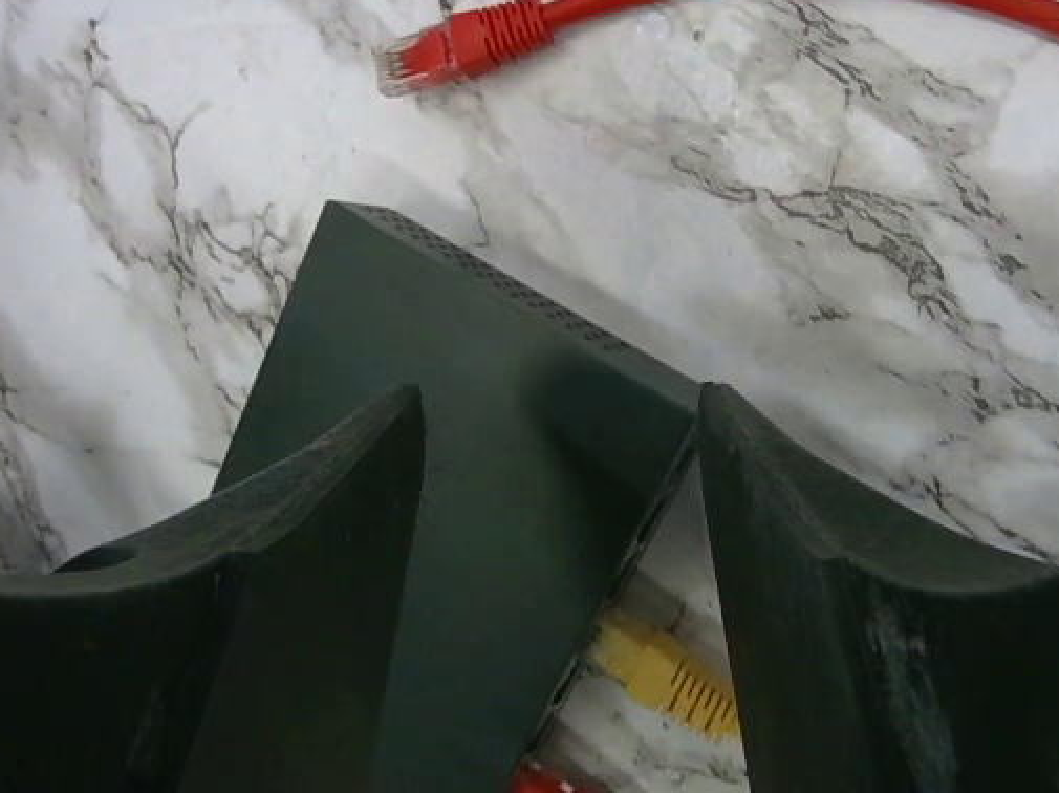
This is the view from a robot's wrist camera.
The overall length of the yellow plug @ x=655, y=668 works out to 3.5 centimetres.
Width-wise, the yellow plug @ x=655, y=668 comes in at 1.4 centimetres.
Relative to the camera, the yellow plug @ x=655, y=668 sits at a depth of 17.0 centimetres.
